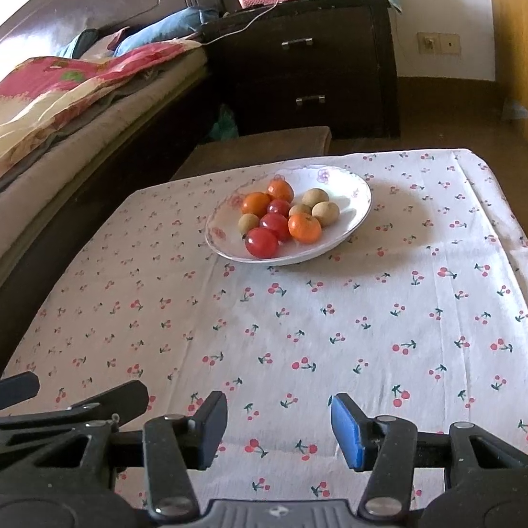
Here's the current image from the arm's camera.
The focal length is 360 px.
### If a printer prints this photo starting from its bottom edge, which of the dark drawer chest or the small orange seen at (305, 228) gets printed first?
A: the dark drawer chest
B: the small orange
B: the small orange

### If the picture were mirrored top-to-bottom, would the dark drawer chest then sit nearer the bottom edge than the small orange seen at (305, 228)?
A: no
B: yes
B: yes

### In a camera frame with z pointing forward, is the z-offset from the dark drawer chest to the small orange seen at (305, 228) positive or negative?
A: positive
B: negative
B: negative

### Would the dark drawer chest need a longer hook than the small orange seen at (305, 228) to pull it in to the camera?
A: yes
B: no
A: yes

